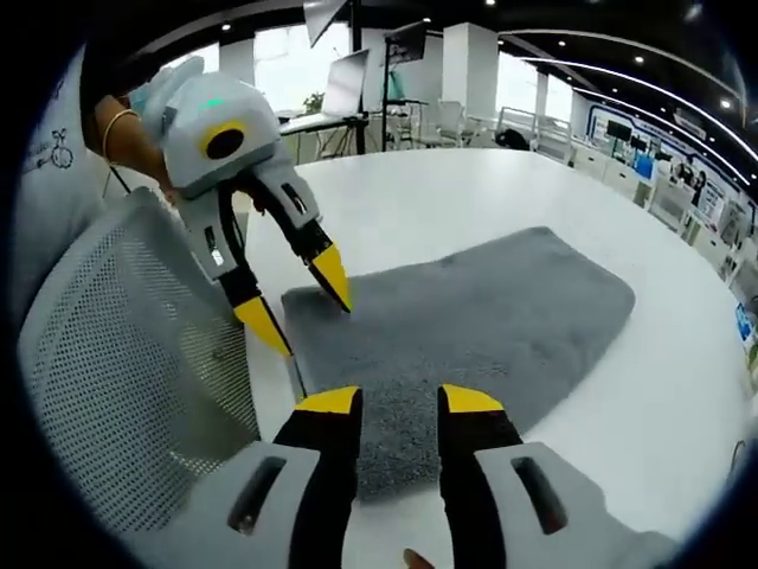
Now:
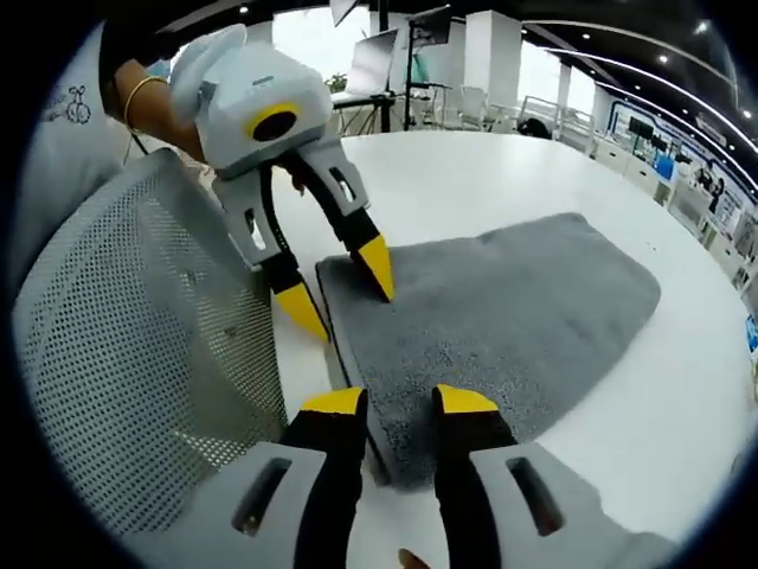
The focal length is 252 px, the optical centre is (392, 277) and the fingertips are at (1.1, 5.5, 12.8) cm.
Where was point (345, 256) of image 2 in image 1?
[309, 284]
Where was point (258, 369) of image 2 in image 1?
[235, 390]
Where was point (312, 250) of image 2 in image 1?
[278, 282]
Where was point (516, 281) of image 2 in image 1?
[483, 299]
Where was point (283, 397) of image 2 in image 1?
[257, 418]
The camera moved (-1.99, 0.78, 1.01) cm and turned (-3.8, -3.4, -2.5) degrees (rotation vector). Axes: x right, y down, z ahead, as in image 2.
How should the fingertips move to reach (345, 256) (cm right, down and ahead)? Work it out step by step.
Same point in image 1: (309, 284)
Lens distortion: too large to triangulate
Depth ≈ 21.0 cm
Right of the camera = (x - centre x) * depth / focal length = (345 - 392) * 21.0 / 252 = -3.9 cm
Down from the camera = (y - centre y) * depth / focal length = (256 - 277) * 21.0 / 252 = -1.8 cm
From the fingertips = (right, down, depth) - fingertips = (-3.9, -1.8, 21.0) - (1.1, 5.5, 12.8) = (-5.0, -7.3, 8.2) cm
If I closed now, would that point be between the fingertips? no
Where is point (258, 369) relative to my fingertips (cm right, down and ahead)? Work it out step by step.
Same point in image 1: (235, 390)
Lens distortion: too large to triangulate
Depth ≈ 14.8 cm
Right of the camera ≈ -9.2 cm
Down from the camera ≈ 6.4 cm
From the fingertips = (right, down, depth) - fingertips = (-9.2, 6.4, 14.8) - (1.1, 5.5, 12.8) = (-10.3, 0.9, 2.0) cm
If I closed now, would that point be between the fingertips? no
